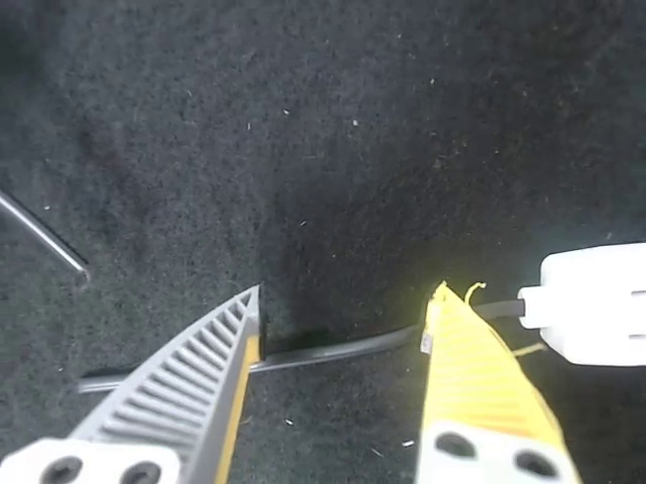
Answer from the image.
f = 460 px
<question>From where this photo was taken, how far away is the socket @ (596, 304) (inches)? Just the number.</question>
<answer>4.8</answer>
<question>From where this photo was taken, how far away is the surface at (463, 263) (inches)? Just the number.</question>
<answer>5.4</answer>
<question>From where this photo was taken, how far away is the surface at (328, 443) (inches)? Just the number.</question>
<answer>5.7</answer>
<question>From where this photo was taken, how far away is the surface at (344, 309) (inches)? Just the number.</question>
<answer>5.5</answer>
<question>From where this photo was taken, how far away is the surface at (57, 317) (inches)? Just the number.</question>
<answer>5.5</answer>
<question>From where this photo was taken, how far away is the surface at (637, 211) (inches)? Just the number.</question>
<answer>5.3</answer>
